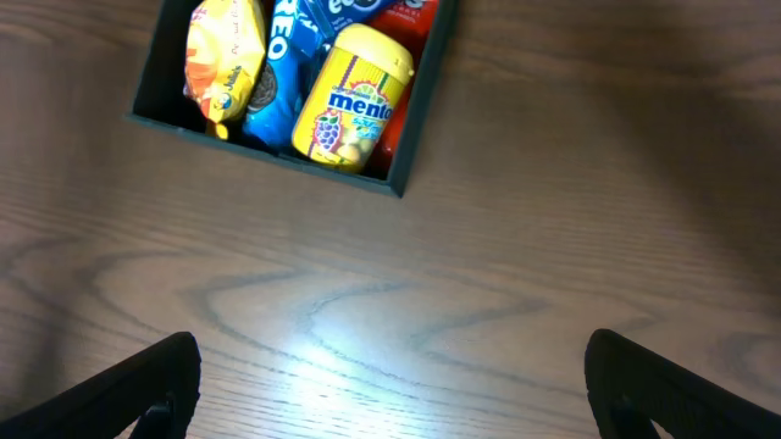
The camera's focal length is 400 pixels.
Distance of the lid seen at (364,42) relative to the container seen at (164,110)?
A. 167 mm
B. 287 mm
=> A
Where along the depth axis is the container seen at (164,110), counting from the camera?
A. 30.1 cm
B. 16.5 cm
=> A
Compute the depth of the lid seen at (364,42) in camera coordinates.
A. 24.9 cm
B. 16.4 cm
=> A
